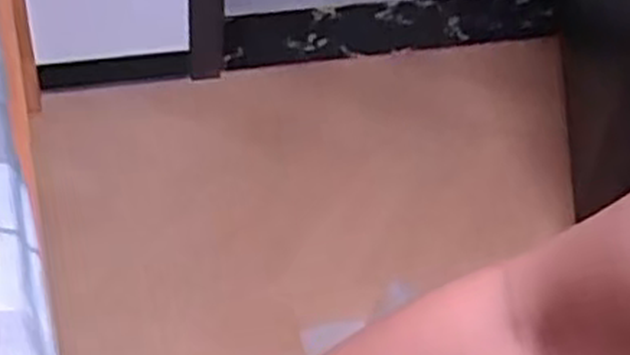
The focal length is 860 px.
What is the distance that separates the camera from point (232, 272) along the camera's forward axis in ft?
4.278

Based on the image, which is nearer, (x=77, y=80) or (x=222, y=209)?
(x=222, y=209)

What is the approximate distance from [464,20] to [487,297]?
1.733 meters

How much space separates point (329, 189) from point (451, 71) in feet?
1.688

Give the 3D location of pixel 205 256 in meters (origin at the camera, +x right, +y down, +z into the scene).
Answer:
(-0.170, 0.122, 1.326)

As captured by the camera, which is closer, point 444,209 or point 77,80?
point 444,209

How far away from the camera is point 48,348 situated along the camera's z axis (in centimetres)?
69.8

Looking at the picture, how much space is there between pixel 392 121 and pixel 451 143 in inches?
4.86

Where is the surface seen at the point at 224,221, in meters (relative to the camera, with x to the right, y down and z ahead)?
(-0.148, 0.072, 1.393)

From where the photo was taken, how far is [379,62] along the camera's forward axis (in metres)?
1.858

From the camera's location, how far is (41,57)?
167.1 centimetres

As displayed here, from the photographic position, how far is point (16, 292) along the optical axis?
0.712 m

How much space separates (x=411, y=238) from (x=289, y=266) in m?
0.229

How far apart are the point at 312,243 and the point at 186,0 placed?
2.479 ft

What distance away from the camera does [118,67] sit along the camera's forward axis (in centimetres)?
169.9

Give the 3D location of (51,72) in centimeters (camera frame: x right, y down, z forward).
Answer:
(-52.0, -20.6, 169.2)

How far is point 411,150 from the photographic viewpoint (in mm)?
1612

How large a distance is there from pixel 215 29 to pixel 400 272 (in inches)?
33.92

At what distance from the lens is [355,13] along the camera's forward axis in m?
2.099

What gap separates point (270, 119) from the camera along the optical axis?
5.281 feet

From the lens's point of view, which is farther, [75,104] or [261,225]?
[75,104]
